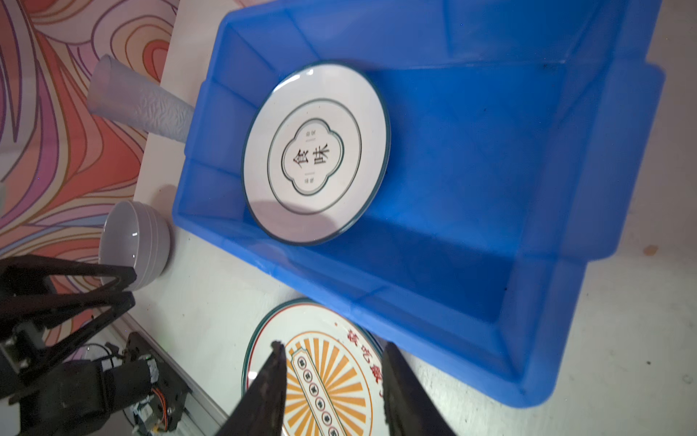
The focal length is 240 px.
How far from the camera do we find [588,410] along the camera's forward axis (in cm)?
17.4

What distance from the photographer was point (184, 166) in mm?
290

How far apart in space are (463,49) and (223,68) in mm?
266

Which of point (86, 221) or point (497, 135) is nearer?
point (497, 135)

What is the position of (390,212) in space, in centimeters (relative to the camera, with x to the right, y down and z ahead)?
(5.8, -0.4, 25.6)

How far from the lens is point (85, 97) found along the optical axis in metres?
0.518

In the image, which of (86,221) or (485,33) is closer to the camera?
(485,33)

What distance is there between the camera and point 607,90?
0.389ft

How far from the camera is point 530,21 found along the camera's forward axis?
0.586 feet

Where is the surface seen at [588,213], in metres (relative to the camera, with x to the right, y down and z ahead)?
(0.121, -0.002, 0.116)

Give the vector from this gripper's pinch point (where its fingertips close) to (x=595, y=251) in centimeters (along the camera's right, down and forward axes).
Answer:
(12.3, -3.5, 1.9)

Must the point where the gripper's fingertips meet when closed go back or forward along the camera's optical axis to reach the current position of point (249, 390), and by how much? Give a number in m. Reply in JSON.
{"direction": "back", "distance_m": 0.024}

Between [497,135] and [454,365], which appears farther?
[497,135]

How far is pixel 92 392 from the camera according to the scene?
0.343 meters

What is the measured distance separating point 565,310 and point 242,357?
14.10 inches

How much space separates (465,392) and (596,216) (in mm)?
172

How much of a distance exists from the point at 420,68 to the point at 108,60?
435 millimetres

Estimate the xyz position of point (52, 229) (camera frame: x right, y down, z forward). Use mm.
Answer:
(-598, 25, 514)

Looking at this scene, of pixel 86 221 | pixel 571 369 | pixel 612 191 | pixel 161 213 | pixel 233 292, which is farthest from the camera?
pixel 86 221

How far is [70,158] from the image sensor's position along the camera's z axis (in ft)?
1.694

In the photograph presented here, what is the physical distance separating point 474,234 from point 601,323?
98mm

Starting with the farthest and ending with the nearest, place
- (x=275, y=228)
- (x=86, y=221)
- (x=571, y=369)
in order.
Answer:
(x=86, y=221) > (x=275, y=228) > (x=571, y=369)

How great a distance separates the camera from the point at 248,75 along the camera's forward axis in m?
0.323

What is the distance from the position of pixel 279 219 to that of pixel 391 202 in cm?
13.0

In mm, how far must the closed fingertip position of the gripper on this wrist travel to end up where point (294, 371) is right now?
229

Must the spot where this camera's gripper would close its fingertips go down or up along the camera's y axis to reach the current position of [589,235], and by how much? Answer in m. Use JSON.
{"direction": "up", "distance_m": 0.042}

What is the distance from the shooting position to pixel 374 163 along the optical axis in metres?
0.243
